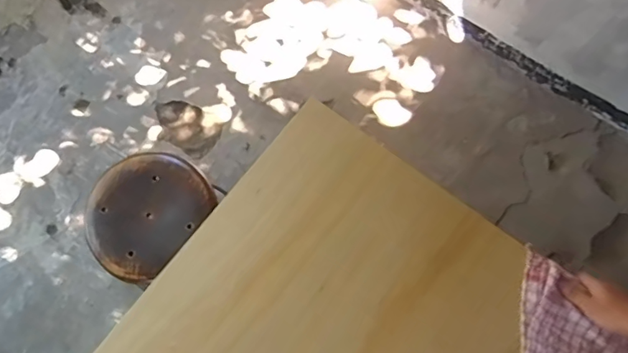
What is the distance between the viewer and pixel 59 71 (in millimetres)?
1345

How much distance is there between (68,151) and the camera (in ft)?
4.201

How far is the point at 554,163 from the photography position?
1.335 meters

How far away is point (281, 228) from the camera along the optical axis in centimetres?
77.6

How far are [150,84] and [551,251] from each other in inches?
45.77

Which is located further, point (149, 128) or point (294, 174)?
point (149, 128)

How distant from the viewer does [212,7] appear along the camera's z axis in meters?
1.422

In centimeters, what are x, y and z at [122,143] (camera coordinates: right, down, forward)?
(-54.0, -9.2, 129.8)

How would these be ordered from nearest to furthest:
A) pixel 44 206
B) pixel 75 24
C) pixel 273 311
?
1. pixel 273 311
2. pixel 44 206
3. pixel 75 24

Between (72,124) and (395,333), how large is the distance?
105.8 centimetres

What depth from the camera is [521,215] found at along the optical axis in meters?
1.304

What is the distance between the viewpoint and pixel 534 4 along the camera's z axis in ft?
3.871

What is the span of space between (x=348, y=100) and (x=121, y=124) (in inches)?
25.48

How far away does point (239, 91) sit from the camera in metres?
1.360

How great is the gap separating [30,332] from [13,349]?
0.199 ft

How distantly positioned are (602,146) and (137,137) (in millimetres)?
1239

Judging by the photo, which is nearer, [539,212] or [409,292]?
[409,292]

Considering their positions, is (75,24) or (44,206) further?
(75,24)

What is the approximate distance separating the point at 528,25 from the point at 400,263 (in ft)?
2.573

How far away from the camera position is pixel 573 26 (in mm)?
1165

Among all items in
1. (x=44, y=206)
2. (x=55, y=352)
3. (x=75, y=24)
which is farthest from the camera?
(x=75, y=24)

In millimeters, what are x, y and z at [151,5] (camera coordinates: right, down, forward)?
(-491, -513, 1410)

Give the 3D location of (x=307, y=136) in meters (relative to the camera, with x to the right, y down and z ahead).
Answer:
(-0.013, -0.065, 0.791)
